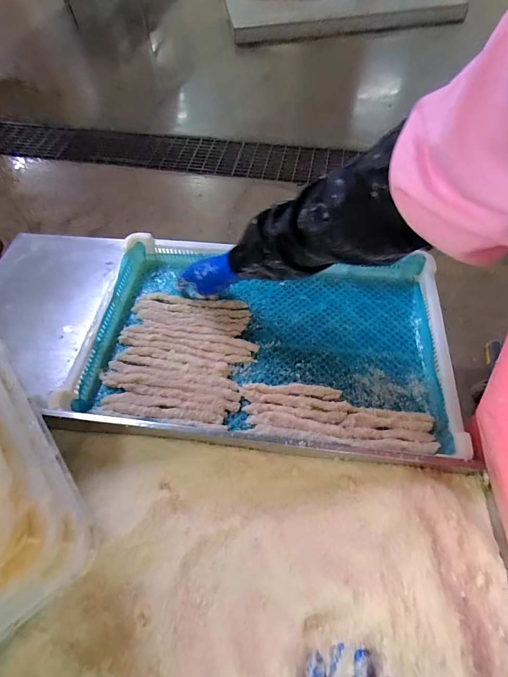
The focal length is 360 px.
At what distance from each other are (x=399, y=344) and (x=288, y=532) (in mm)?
355

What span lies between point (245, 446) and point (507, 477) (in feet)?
1.009

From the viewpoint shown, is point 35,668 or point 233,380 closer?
point 35,668

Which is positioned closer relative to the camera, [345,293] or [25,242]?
[345,293]

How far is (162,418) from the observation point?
56.0cm

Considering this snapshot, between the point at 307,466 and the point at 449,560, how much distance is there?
7.49 inches

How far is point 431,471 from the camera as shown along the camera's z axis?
465 millimetres

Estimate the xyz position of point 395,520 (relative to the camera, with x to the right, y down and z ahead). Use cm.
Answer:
(17.4, 22.4, 44.3)

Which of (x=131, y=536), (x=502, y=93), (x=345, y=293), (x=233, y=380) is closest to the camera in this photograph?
(x=502, y=93)

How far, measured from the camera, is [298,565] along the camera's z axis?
1.432 ft

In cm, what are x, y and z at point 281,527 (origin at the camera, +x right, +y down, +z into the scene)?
(3.6, 24.8, 47.0)

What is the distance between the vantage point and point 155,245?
28.79 inches

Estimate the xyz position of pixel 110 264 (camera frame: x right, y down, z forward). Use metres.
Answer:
(-0.310, -0.159, 0.773)

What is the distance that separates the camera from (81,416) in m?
0.496

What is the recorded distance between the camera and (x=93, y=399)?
0.590 m

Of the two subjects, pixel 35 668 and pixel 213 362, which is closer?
pixel 35 668

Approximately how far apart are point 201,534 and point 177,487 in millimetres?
68

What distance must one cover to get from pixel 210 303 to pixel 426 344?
15.28 inches

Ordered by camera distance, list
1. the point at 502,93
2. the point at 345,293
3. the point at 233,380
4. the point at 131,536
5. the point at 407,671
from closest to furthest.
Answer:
the point at 502,93 < the point at 407,671 < the point at 131,536 < the point at 233,380 < the point at 345,293

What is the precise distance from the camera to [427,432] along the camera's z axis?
0.527 m

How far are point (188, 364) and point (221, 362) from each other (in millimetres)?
56

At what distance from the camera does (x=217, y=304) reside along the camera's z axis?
2.194ft

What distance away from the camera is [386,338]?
0.632 m
